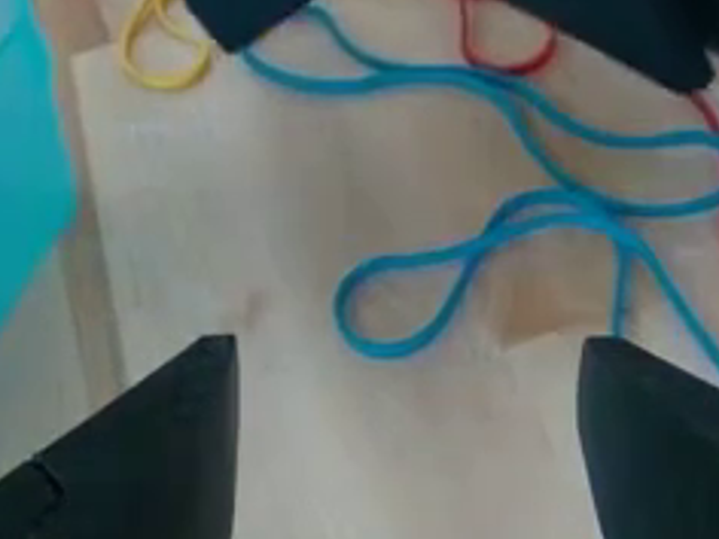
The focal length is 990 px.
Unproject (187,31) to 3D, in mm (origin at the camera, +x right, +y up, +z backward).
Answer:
(-54, 75, -304)

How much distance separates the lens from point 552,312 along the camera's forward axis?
239 mm

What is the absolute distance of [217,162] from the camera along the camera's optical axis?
0.901ft

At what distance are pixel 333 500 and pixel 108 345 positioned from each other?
0.231 ft

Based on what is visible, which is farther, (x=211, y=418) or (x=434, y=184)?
(x=434, y=184)

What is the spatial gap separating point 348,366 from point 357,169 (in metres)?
0.06

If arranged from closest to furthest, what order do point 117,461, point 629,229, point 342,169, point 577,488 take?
point 117,461 < point 577,488 < point 629,229 < point 342,169

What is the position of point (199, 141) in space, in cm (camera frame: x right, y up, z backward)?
(-4.6, 3.7, -28.0)

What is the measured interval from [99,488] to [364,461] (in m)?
0.16

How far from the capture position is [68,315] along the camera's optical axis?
25.1 cm

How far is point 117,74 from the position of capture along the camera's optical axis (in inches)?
11.73

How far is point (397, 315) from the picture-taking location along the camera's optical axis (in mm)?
242

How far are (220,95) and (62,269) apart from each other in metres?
0.07

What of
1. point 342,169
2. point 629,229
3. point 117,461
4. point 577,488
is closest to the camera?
point 117,461

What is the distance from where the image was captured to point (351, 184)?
10.46 inches

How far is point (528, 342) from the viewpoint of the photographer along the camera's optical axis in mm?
234

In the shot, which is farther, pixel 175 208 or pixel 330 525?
pixel 175 208

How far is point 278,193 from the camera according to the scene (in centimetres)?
26.7

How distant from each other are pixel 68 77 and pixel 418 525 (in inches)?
6.90

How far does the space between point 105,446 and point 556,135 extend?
211mm

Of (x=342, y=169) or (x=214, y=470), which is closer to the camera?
(x=214, y=470)

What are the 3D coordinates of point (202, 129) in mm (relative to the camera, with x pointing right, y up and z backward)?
(-46, 41, -282)

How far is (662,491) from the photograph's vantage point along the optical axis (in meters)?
0.09
